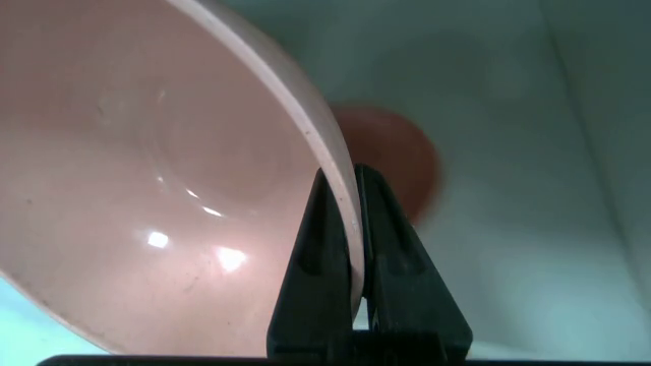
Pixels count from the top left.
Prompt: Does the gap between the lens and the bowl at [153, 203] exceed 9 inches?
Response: Nope

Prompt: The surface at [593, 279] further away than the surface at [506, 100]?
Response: Nope

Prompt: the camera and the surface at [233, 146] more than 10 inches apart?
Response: Nope

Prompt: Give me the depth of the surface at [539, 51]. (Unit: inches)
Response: 13.3 inches

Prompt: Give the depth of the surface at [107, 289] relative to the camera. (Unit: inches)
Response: 6.1 inches

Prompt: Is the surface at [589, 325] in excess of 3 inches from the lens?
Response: Yep

